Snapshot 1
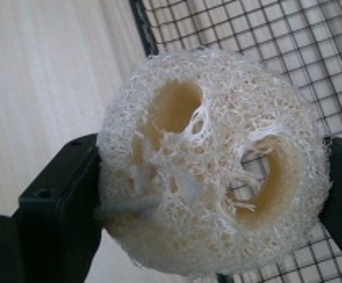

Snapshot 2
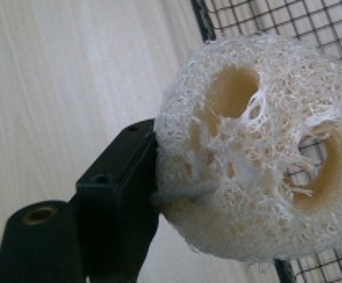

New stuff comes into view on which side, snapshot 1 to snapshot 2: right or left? left
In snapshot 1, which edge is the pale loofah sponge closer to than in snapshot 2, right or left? left
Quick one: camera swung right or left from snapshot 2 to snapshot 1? right
